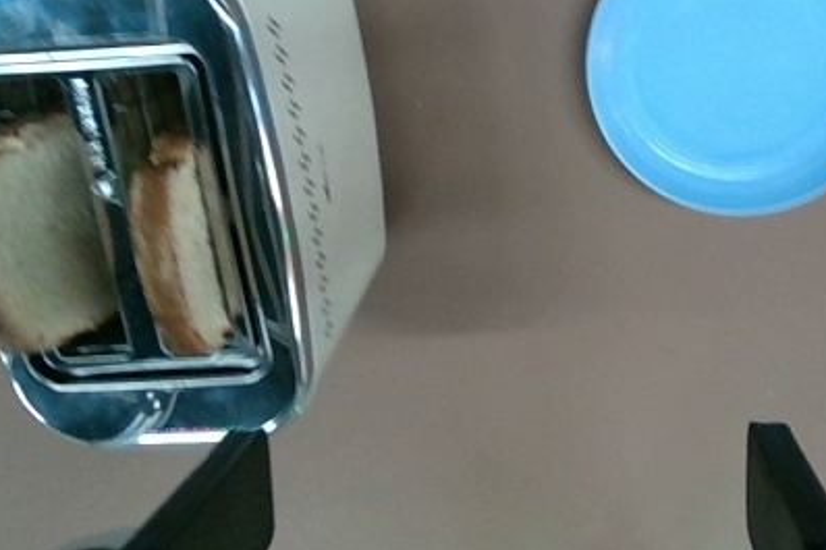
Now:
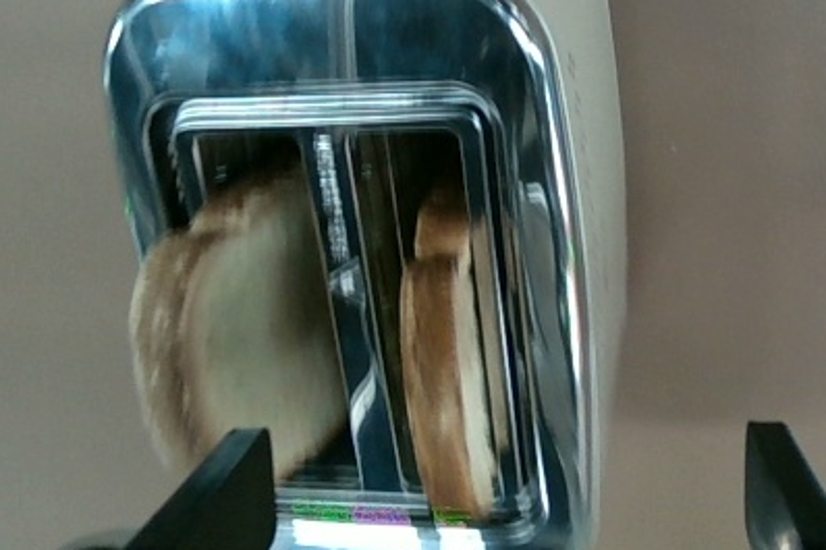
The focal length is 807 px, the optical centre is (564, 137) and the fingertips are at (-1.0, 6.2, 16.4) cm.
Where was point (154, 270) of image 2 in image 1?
out of view
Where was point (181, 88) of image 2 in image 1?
out of view
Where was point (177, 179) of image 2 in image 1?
out of view
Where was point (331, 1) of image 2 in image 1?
out of view
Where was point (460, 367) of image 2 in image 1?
[176, 233]
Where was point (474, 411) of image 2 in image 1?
[191, 267]
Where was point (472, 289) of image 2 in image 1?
[197, 188]
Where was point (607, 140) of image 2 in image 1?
[336, 89]
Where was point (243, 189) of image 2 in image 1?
[22, 122]
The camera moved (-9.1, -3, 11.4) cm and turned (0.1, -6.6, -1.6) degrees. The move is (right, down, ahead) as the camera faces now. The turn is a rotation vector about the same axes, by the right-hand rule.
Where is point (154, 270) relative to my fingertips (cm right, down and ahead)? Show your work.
Same point in image 1: out of view, so can't triangulate
Estimated depth ≈ 23.6 cm
Right of the camera = (x - centre x) * depth / focal length = (154 - 564) * 23.6 / 807 = -12.0 cm
Down from the camera = (y - centre y) * depth / focal length = (270 - 137) * 23.6 / 807 = 3.9 cm
Offset = (right, down, depth) - fingertips = (-12.0, 3.9, 23.6) - (-1.0, 6.2, 16.4) = (-11.0, -2.3, 7.2) cm
Between the fingers? no
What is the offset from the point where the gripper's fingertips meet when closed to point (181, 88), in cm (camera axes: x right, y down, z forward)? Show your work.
Same point in image 1: out of view, so can't triangulate
Estimated depth ≈ 25.1 cm
Right of the camera = (x - centre x) * depth / focal length = (181 - 564) * 25.1 / 807 = -11.9 cm
Down from the camera = (y - centre y) * depth / focal length = (88 - 137) * 25.1 / 807 = -1.5 cm
Offset = (right, down, depth) - fingertips = (-11.9, -1.5, 25.1) - (-1.0, 6.2, 16.4) = (-10.9, -7.7, 8.7) cm
Between the fingers? no
